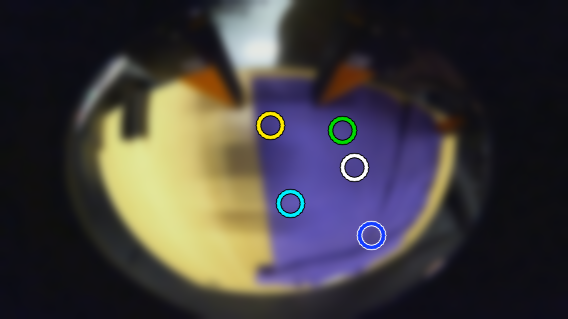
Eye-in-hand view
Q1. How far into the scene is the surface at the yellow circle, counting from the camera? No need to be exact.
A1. 142 mm

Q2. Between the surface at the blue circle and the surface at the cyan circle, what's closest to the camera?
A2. The surface at the cyan circle

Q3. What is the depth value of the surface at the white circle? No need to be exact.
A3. 162 mm

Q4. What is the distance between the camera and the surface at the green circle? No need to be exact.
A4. 150 mm

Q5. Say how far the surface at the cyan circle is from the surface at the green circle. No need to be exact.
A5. 114 mm

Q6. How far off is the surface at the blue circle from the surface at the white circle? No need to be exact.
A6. 191 mm

